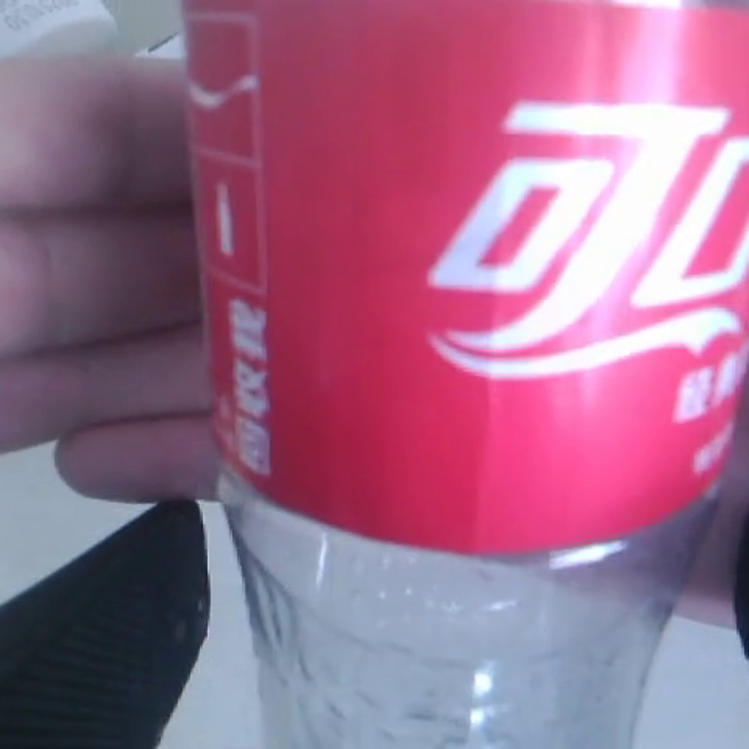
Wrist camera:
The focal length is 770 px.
Please say if the bottle at (x=383, y=289) is on the left or right of the tool. left
What's the depth to the bottle at (x=383, y=289)? 0.070 m
